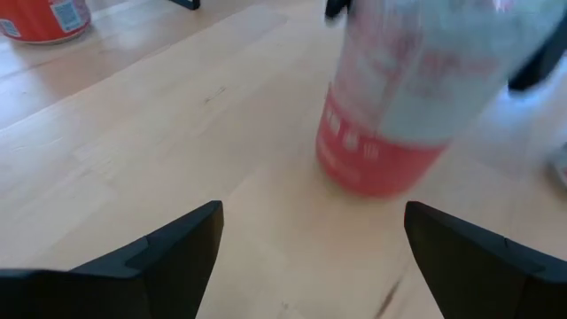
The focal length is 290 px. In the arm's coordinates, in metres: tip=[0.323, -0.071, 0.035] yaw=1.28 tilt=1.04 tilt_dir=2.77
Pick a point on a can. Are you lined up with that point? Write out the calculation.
Can: pixel (38, 21)
Spot straight below the gripper: (294, 257)
Offset right in the image ≈ -0.190 m
Offset up in the image ≈ 0.157 m
Image right, in the arm's axes = (cos(yaw), sin(yaw)) = (cos(1.28), sin(1.28)) = (0.287, 0.958)
Image up, in the arm's axes = (-sin(yaw), cos(yaw)) = (-0.958, 0.287)
Move = offset right × image right + offset up × image up = -0.190 × (0.287, 0.958) + 0.157 × (-0.958, 0.287) = (-0.205, -0.137) m
Target = tip + move = (0.323, -0.071) + (-0.205, -0.137) = (0.118, -0.208) m
Distance to move = √((-0.205)² + (-0.137)²) = 0.247 m
Lined up (within 0.02 m)? 0.247 ≥ 0.02, so no
